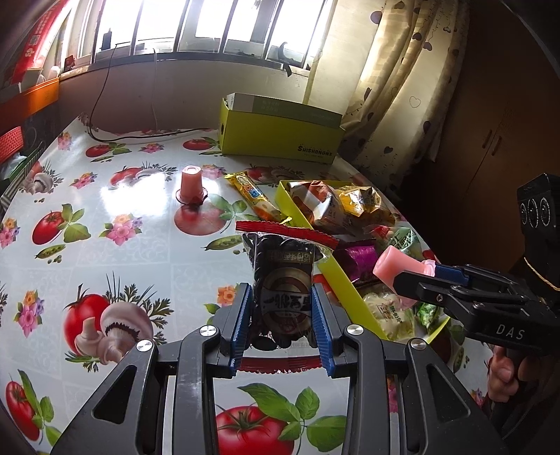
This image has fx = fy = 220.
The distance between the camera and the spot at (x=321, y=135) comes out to 44.1 centimetres.
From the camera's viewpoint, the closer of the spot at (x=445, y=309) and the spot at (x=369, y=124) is the spot at (x=445, y=309).
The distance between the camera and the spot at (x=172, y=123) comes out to 54.7 centimetres.
